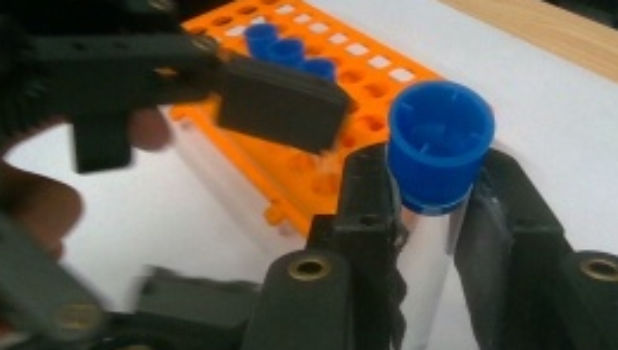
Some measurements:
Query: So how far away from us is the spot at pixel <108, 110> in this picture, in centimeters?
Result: It's about 15.2 cm away.
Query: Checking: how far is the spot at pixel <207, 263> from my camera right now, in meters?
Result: Depth: 0.302 m.
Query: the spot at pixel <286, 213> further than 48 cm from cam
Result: no
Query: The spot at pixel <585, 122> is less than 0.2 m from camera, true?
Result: no
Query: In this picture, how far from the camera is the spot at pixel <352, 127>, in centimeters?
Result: The depth is 29.1 cm.
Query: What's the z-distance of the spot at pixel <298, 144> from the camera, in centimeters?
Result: The spot at pixel <298, 144> sits about 17.1 cm away.
